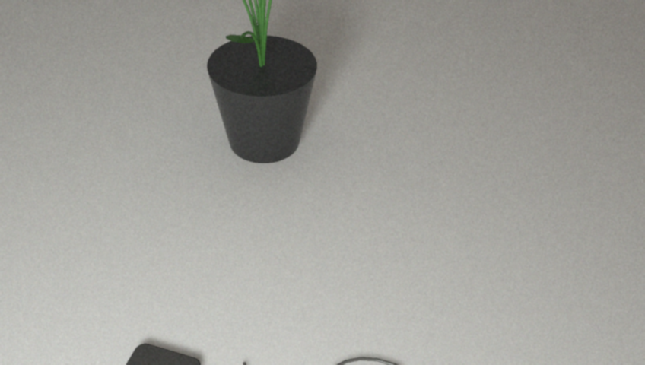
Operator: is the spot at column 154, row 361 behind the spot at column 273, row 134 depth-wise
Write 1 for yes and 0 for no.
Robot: 0
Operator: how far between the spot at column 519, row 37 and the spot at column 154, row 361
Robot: 86.8 centimetres
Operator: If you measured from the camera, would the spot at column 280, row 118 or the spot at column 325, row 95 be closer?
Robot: the spot at column 280, row 118
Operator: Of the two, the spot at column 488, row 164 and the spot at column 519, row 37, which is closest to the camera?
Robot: the spot at column 488, row 164
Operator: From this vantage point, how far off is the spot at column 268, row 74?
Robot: 85.3 centimetres
